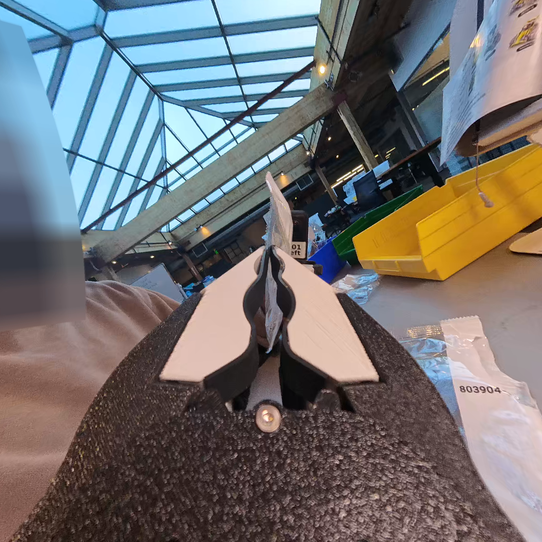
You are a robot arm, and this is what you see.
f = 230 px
* **depth at the spot at pixel x=43, y=5:** 10.9 ft.
* **depth to the spot at pixel x=150, y=292:** 1.5 ft.
* **the spot at pixel x=86, y=45 distance from lens:** 13.0 ft.
* **farther from camera (the spot at pixel x=217, y=44 vs the spot at pixel x=524, y=66):** The spot at pixel x=217, y=44.
* **Euclidean distance the spot at pixel x=43, y=5 to the spot at pixel x=406, y=75:** 20.9 ft.
* **range to the spot at pixel x=96, y=359:** 1.0 ft.
* **distance from camera to the spot at pixel x=406, y=75:** 15.8 ft.
* **the spot at pixel x=217, y=44 to the spot at pixel x=150, y=292 dist:** 20.8 ft.
